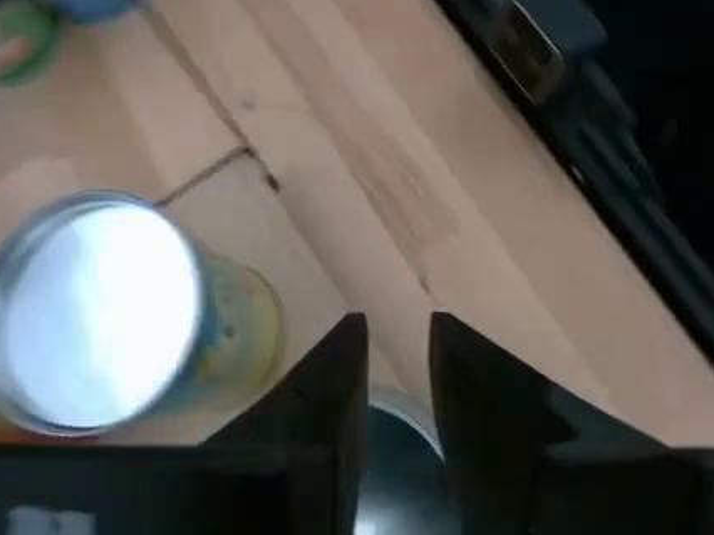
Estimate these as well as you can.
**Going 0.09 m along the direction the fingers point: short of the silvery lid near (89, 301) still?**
nope

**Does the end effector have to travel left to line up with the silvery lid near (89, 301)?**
yep

